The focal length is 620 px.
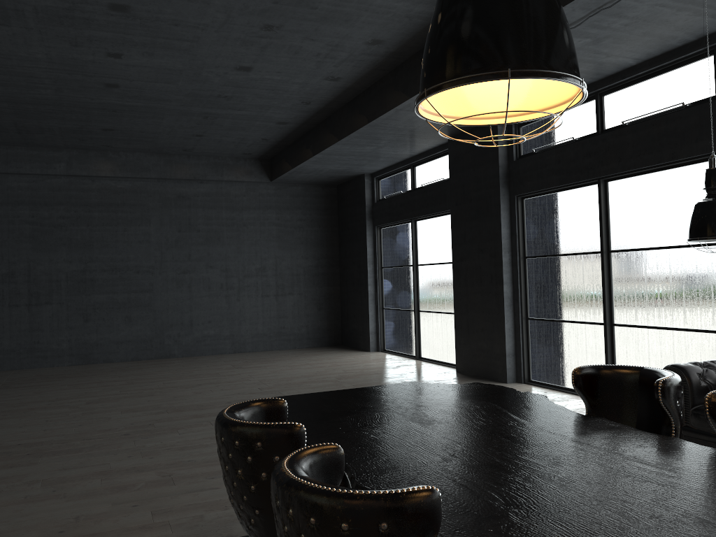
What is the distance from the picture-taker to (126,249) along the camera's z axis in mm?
12899

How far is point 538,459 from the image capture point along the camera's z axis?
2072 mm

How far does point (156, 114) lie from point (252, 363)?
486 cm

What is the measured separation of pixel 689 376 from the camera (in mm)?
4868

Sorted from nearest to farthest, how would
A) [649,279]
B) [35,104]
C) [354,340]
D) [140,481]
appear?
1. [140,481]
2. [649,279]
3. [35,104]
4. [354,340]

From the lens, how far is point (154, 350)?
13.0 m

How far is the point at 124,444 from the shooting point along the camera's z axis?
20.0 ft

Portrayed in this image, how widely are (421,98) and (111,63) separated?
6702 millimetres

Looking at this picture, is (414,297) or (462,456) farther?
(414,297)

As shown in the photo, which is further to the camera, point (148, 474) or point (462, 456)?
point (148, 474)

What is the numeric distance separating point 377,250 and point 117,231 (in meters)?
5.43

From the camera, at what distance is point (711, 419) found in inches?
88.4

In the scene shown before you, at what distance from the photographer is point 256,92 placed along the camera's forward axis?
358 inches

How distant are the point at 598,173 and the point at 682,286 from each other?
1.68 meters

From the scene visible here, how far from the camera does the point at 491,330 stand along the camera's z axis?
914cm

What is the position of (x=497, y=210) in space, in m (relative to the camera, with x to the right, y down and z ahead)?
(2.02, -0.74, 8.97)

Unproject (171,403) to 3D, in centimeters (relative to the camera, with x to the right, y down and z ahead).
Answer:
(-243, 185, 810)

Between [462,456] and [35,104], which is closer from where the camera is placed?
[462,456]

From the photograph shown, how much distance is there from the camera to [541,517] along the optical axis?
1.58m

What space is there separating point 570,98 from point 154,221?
39.2ft

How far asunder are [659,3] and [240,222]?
10112 millimetres

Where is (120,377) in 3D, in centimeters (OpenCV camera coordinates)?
(-404, 197, 1055)

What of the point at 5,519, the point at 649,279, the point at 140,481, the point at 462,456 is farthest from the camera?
the point at 649,279
